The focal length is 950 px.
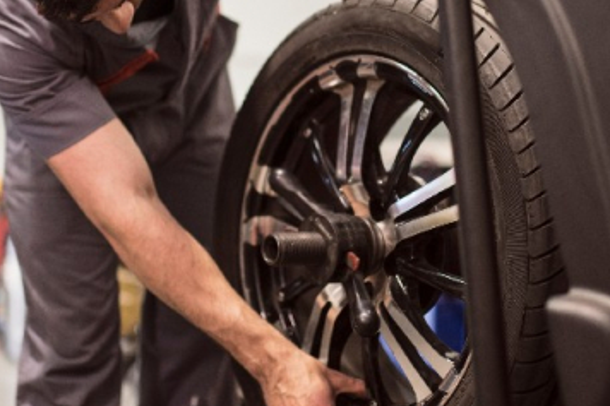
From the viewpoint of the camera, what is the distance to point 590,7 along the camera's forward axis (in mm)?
721

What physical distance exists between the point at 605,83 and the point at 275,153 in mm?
743

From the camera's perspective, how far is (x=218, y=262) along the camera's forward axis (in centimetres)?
148

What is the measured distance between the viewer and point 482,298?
2.43 feet

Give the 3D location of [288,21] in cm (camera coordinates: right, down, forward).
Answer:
(-16, -179, 928)

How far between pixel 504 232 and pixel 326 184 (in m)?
0.47

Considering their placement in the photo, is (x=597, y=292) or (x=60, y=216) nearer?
(x=597, y=292)

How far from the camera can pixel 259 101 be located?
4.51 feet

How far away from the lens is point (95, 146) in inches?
52.7

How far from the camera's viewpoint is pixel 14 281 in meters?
4.35

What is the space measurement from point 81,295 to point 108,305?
56 mm

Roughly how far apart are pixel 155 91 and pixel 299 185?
350 mm

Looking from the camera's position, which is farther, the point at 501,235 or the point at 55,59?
the point at 55,59

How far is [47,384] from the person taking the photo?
1536mm

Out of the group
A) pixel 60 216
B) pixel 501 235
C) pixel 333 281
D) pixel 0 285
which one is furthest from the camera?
pixel 0 285

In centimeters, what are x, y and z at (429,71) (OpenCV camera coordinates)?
(14, -15, 106)

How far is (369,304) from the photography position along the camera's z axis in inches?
47.5

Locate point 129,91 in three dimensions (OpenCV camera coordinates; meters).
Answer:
(-0.28, -0.18, 1.53)

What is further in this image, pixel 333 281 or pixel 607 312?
pixel 333 281

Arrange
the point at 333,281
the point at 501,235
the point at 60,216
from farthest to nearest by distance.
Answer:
the point at 60,216
the point at 333,281
the point at 501,235

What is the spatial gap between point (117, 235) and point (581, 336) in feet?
2.44

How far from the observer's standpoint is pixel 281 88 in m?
1.32

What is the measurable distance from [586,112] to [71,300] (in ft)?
3.34
